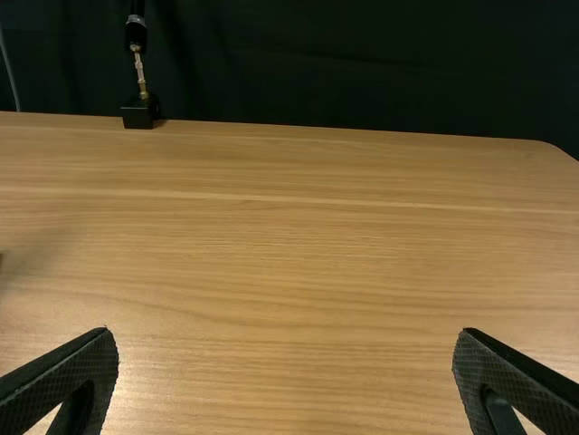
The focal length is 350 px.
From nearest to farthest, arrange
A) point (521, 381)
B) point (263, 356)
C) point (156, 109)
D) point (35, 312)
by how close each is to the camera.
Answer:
point (521, 381)
point (263, 356)
point (35, 312)
point (156, 109)

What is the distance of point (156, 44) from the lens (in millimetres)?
654

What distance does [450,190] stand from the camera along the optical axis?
455mm

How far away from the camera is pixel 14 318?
266 millimetres

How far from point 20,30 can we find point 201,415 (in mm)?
777

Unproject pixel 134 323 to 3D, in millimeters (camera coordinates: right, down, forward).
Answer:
(-115, 80, 268)

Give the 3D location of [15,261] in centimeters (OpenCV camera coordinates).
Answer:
(-24.2, 3.8, 31.4)

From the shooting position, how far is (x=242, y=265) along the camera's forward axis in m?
0.325

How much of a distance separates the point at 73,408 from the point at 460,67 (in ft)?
2.388

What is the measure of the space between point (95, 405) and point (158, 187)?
0.368 metres

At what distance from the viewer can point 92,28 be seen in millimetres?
635

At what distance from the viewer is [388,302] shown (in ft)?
0.977

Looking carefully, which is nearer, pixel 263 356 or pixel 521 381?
pixel 521 381

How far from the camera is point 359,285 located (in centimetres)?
31.3

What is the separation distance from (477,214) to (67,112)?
0.781 m

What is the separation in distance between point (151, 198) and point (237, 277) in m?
0.165

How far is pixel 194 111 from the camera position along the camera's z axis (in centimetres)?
71.6

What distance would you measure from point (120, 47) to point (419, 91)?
563mm

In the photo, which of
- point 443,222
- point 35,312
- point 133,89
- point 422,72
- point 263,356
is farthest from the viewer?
point 133,89

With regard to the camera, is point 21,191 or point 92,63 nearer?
point 21,191

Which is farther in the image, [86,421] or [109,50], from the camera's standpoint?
[109,50]

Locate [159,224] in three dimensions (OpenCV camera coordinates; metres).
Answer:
(-0.130, 0.005, 0.369)

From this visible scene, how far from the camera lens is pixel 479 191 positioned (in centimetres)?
45.6
